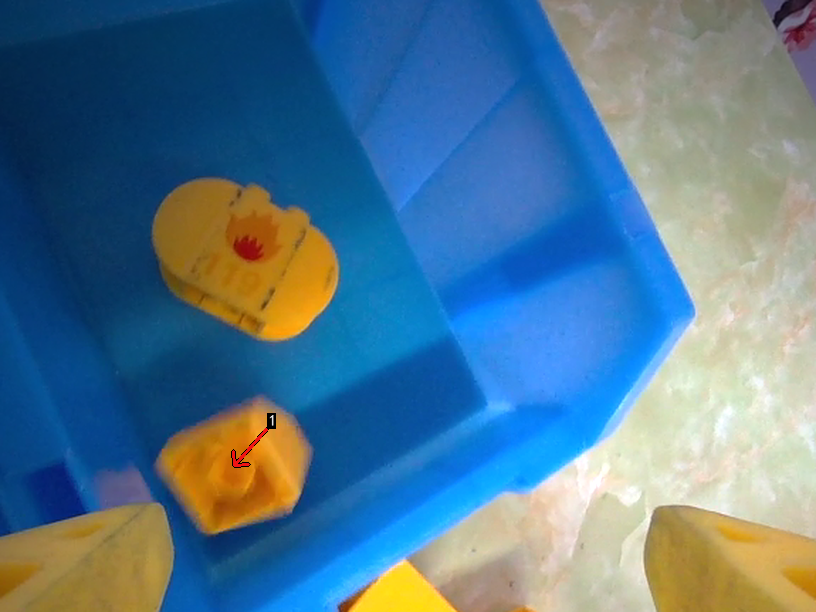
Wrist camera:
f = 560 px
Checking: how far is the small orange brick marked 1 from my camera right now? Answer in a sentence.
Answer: Its depth is about 6.6 inches.
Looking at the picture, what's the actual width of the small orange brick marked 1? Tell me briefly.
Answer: Approximately 1.8 inches.
